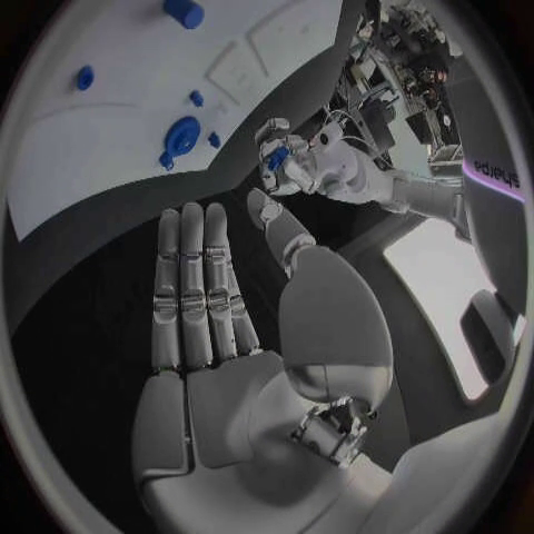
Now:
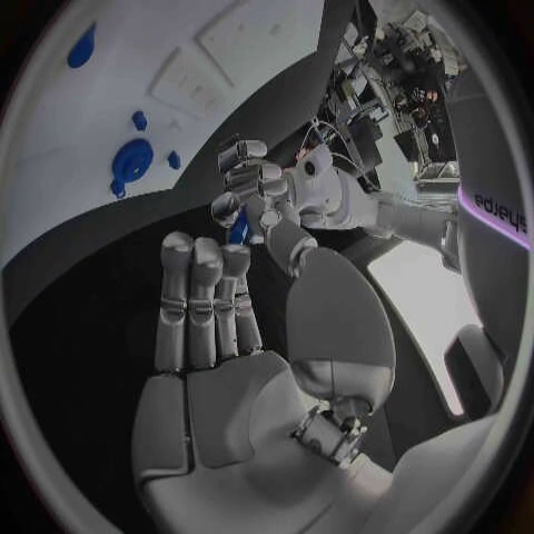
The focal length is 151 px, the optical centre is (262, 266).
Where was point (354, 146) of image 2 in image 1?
[367, 129]
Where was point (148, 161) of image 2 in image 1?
[195, 137]
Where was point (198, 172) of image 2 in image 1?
[229, 155]
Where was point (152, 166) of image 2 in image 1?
[198, 142]
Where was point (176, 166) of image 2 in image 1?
[216, 144]
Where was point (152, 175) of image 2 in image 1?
[196, 151]
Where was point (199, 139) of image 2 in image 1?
[235, 122]
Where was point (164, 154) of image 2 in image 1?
[208, 132]
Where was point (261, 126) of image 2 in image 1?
[284, 112]
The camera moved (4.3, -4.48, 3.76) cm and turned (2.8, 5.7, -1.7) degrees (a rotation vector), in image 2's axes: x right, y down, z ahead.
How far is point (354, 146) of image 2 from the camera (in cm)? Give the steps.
Same point in image 1: (367, 129)
Lens distortion: too large to triangulate
Depth by eye ~ 89.4 cm
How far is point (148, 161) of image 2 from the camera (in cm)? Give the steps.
Same point in image 1: (195, 137)
Lens distortion: too large to triangulate
Depth by eye ~ 15.8 cm
